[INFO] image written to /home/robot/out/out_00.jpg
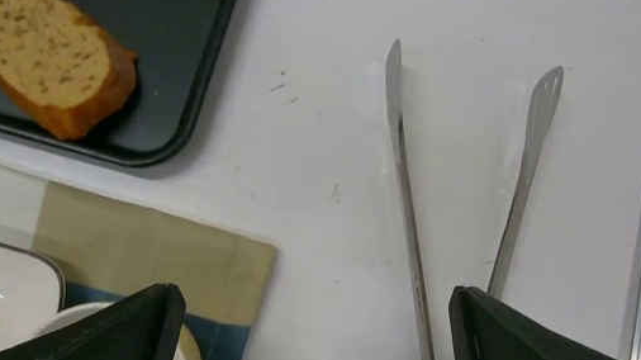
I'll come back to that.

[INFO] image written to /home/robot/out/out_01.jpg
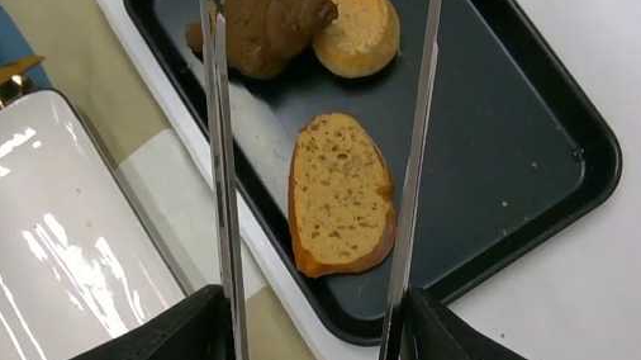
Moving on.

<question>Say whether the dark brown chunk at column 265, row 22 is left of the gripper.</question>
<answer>yes</answer>
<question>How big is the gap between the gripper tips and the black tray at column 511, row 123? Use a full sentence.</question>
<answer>The straight-line distance between the gripper tips and the black tray at column 511, row 123 is 10.9 inches.</answer>
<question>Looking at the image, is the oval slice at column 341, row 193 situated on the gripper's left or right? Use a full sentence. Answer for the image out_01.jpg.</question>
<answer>The oval slice at column 341, row 193 lies to the gripper's right.</answer>
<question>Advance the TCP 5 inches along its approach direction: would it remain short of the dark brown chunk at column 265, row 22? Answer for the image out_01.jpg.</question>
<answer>yes</answer>
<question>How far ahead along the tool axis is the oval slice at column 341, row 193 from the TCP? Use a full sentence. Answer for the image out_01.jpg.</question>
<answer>Along where the gripper points, the separation between its tips and the oval slice at column 341, row 193 is 6.2 inches.</answer>
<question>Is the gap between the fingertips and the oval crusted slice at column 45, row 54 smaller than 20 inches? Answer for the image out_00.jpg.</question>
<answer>yes</answer>
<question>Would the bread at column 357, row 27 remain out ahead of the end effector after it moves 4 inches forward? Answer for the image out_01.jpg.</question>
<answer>yes</answer>
